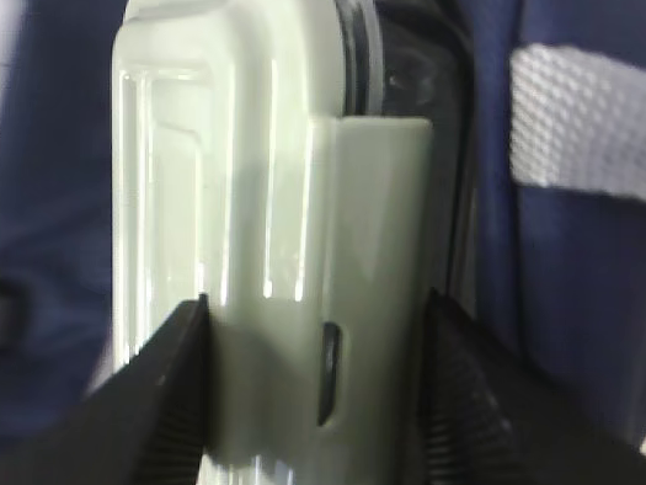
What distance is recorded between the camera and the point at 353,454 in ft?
0.326

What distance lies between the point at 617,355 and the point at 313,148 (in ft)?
0.181

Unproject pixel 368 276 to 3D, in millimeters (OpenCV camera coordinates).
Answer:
(7, 5, 94)

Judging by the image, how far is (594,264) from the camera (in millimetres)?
91

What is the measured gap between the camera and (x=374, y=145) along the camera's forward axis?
89 mm

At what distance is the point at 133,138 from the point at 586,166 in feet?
0.310

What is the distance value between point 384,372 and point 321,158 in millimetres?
36

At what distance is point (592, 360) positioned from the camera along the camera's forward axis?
0.304 feet

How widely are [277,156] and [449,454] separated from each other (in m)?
0.053

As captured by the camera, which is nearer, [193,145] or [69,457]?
[69,457]

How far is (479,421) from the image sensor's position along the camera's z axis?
0.081 meters

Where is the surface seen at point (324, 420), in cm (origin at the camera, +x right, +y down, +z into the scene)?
(0.0, 2.8, 9.8)

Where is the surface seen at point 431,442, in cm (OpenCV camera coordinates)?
(1.8, 3.4, 10.6)

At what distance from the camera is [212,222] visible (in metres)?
0.103

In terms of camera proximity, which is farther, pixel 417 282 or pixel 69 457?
pixel 417 282

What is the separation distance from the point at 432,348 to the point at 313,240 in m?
0.029

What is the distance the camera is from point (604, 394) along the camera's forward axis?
0.308 feet

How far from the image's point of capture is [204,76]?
0.105 m

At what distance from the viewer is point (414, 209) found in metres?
0.095
